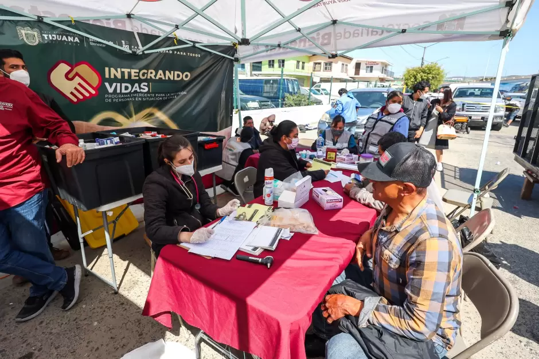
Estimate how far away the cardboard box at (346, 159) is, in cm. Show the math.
Edges: (336, 157), (357, 157)
True size ~ 28.7 cm
Size in pixels = 357 - 336 = 21 px
Focal length ~ 270 px
Depth = focal length * true size / size in pixels = 270 * 28.7 / 21 = 369.0 cm
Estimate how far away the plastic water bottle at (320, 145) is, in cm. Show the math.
Edges: (321, 136), (321, 153)
True size ~ 30.2 cm
Size in pixels = 153 - 136 = 17 px
Depth = focal length * true size / size in pixels = 270 * 30.2 / 17 = 479.6 cm
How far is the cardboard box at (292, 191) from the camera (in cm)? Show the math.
Edges: (278, 198), (309, 197)
True size ~ 25.1 cm
Size in pixels = sqrt((309 - 278)**2 + (198 - 197)**2) = 31 px
Depth = focal length * true size / size in pixels = 270 * 25.1 / 31 = 218.6 cm
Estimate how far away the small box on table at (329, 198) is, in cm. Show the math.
Edges: (312, 197), (342, 197)
True size ~ 25.8 cm
Size in pixels = 342 - 312 = 30 px
Depth = focal length * true size / size in pixels = 270 * 25.8 / 30 = 232.2 cm
